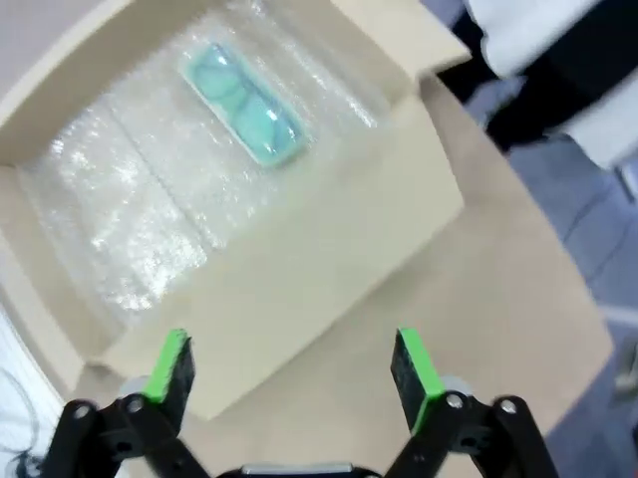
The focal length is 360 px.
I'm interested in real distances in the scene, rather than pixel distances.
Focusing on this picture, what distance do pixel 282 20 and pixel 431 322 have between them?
0.358 metres

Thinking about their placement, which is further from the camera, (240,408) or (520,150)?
(520,150)

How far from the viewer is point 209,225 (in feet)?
1.116

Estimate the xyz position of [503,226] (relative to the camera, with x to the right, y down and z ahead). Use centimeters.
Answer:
(20.6, -2.1, 36.5)

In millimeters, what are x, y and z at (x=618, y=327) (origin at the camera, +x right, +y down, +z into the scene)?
(1434, 393, 1259)

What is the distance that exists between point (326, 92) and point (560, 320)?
38.3cm

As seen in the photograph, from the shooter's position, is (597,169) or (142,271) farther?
(597,169)

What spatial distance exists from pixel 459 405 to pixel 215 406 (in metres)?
0.283

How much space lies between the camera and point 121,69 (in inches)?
12.63

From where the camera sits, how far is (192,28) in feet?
1.113

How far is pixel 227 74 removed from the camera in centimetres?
32.3

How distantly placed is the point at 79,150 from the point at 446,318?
17.63 inches

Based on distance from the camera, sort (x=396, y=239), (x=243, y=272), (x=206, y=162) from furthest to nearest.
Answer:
(x=206, y=162), (x=396, y=239), (x=243, y=272)

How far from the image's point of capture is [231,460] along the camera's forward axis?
0.343 meters

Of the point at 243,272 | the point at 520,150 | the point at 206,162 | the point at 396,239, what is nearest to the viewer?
the point at 243,272

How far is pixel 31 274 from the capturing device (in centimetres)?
24.1

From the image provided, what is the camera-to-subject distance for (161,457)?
0.069 m

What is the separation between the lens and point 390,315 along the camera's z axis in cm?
35.5

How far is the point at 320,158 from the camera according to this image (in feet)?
1.102

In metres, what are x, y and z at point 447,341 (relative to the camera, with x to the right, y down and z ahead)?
(0.136, 0.102, 0.358)

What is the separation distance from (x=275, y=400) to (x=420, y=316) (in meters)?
0.174

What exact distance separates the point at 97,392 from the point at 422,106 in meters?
0.448
